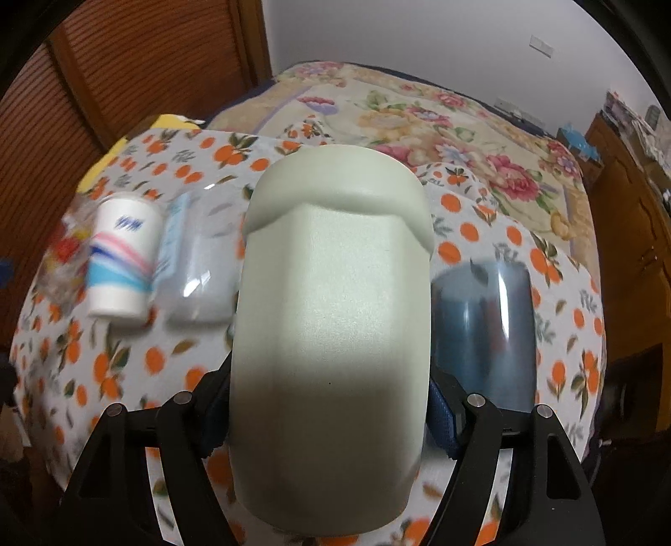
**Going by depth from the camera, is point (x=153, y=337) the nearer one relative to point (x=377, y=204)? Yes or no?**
no

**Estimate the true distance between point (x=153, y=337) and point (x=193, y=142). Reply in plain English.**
I'd say 0.237 m.

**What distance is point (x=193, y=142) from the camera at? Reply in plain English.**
Roughly 0.256 m.

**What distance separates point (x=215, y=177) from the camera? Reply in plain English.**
About 0.226 m.

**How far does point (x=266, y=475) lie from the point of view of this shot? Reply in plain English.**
That's 0.061 m.

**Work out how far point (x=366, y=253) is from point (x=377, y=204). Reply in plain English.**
Roughly 0.018 m in a straight line.

